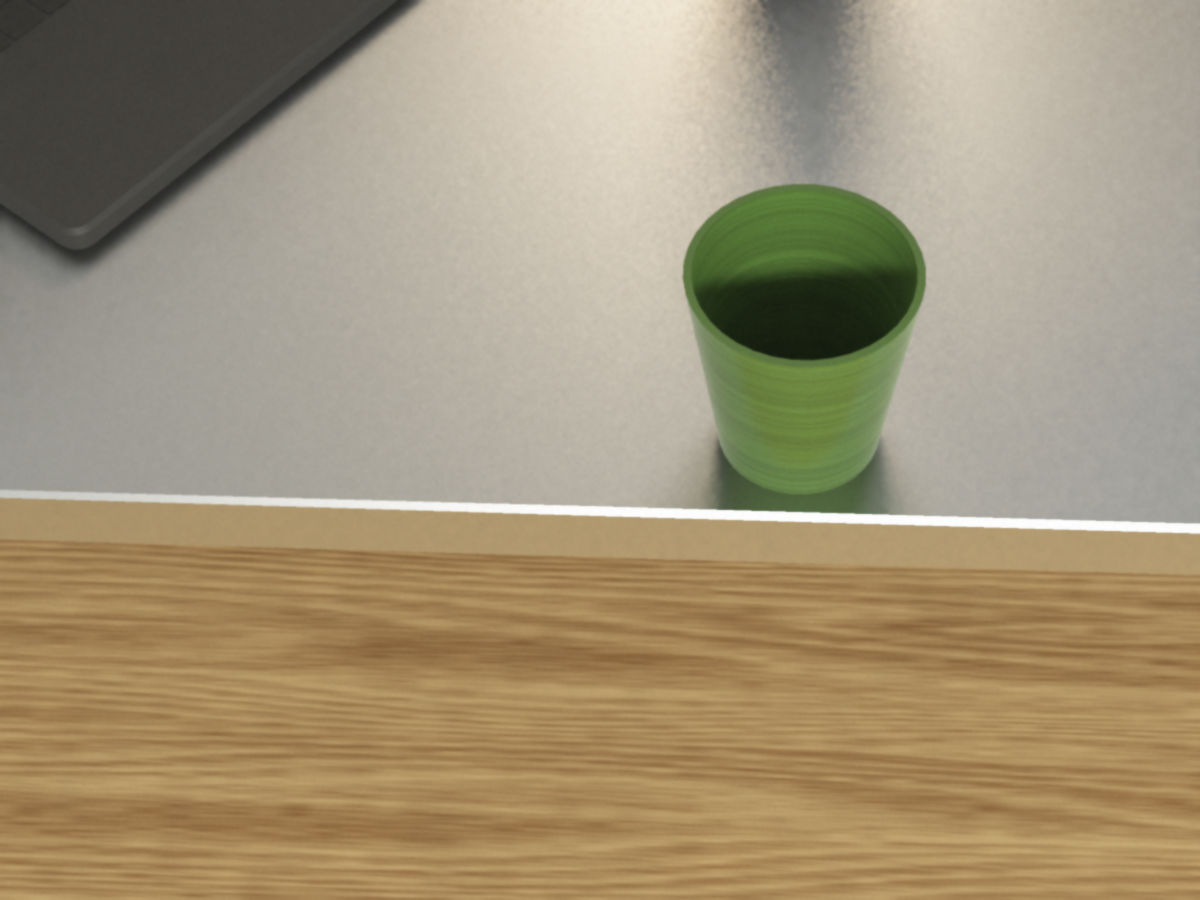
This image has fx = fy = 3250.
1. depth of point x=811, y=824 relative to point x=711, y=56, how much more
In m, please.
0.79 m
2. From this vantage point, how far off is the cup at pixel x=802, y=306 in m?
1.19 m
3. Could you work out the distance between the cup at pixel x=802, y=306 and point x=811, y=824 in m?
0.97 m
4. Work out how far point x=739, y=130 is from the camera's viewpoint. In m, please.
1.29 m
